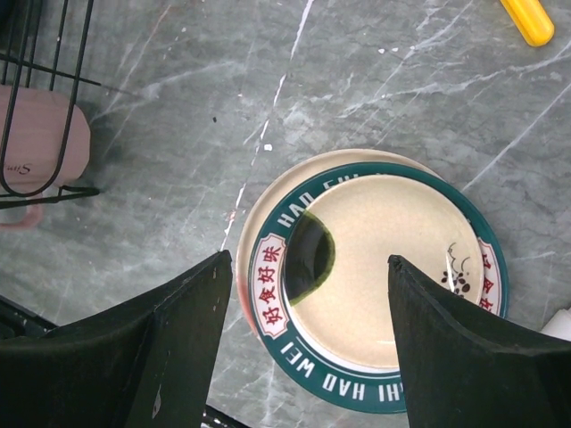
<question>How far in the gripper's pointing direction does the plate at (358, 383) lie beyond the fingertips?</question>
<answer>1.5 cm</answer>
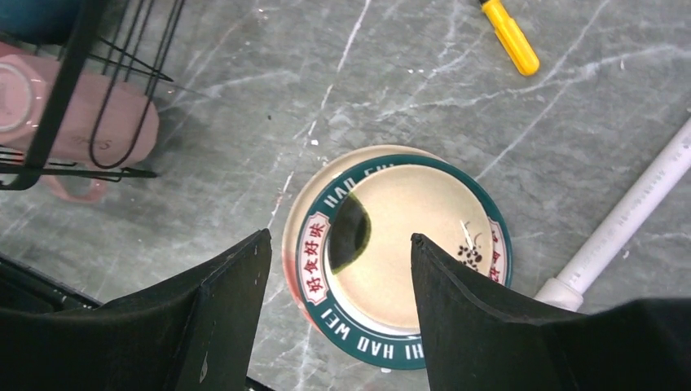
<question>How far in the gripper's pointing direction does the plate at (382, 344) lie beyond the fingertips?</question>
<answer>2.6 cm</answer>
